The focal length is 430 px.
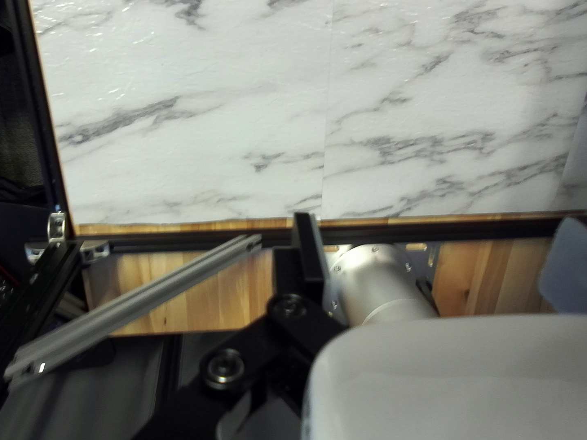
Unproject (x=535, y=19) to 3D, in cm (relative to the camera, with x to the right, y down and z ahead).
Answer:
(26.2, -21.9, 49.5)

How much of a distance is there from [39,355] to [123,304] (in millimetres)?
82

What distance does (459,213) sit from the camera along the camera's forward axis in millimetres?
583

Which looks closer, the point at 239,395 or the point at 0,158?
the point at 239,395

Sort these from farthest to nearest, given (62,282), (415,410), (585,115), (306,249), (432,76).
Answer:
(585,115) → (432,76) → (62,282) → (306,249) → (415,410)

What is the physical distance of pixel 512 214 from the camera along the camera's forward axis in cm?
59.8

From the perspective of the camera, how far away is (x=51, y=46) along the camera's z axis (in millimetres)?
424

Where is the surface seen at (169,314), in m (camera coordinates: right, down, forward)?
(-0.172, 0.131, 0.584)

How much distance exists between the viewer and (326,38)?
46.5cm

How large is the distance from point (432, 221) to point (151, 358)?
74.1 cm

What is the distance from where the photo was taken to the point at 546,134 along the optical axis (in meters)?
0.556

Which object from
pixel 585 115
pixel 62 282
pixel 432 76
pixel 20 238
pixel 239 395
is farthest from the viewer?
pixel 20 238

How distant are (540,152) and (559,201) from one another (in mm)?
81

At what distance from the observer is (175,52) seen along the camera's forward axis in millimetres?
445

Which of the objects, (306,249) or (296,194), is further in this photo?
(296,194)

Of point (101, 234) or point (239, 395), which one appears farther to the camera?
point (101, 234)

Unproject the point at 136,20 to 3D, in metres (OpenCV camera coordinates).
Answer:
(-0.160, -0.204, 0.428)

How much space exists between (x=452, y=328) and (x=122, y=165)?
473 millimetres

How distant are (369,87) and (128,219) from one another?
32.3cm

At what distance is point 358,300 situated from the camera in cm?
51.0

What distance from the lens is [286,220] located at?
546 millimetres

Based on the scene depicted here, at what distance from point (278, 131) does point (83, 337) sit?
29.7cm

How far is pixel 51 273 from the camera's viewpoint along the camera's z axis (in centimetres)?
44.3
